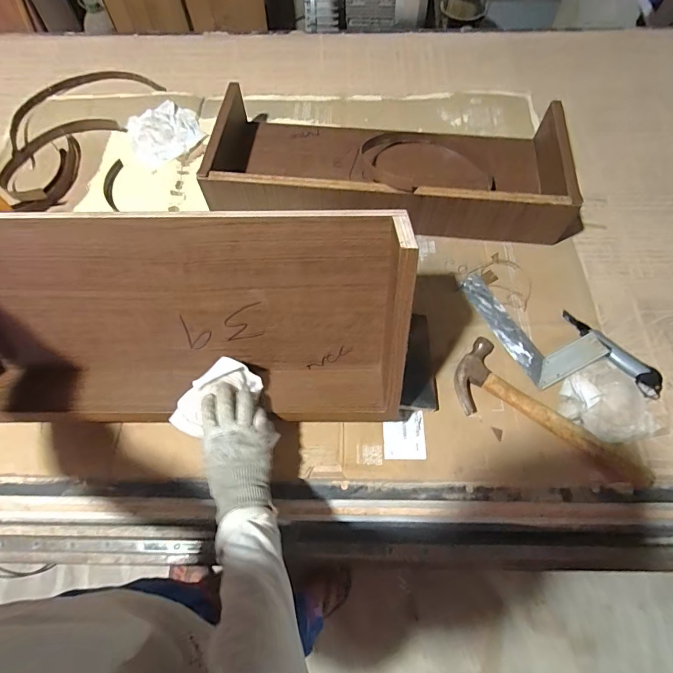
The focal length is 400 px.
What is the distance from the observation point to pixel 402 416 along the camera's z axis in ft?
2.177

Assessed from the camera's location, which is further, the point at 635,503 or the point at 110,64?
the point at 110,64

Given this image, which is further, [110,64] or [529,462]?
[110,64]

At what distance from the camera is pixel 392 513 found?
2.071ft

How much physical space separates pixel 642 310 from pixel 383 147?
611 mm

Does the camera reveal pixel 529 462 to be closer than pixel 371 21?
Yes

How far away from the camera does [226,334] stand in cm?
63.1

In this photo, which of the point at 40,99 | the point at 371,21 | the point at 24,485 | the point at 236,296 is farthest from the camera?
the point at 371,21

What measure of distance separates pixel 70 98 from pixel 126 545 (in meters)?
1.084

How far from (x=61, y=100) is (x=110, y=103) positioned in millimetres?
126

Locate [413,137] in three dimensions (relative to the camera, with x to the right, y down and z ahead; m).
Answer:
(0.171, -0.442, 0.889)

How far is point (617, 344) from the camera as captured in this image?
71.2 centimetres

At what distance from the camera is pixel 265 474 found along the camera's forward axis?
0.539m

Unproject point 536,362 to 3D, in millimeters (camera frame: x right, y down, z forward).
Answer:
(345, 44, 691)

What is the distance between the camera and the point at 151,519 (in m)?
0.642

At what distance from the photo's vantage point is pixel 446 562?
2.224 ft

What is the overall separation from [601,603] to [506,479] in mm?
842

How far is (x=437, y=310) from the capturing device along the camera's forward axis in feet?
2.440

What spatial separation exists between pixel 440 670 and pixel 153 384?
3.438ft

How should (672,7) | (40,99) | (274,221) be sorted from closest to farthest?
(274,221), (40,99), (672,7)

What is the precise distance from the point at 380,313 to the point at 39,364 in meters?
0.569

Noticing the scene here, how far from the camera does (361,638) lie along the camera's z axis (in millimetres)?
1073

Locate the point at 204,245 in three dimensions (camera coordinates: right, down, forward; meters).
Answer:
(-0.175, -0.121, 0.531)
